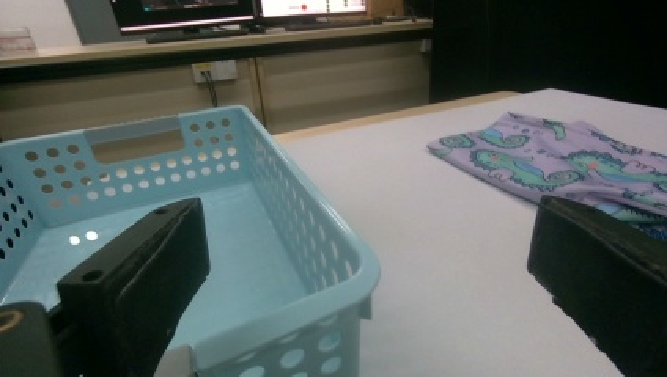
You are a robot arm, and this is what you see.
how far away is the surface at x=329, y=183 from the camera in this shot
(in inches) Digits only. 14.2
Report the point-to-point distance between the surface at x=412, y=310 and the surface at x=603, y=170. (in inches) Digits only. 10.3
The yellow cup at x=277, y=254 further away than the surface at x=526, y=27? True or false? Not in the image
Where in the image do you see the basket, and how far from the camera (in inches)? x=236, y=236, 11.1 in
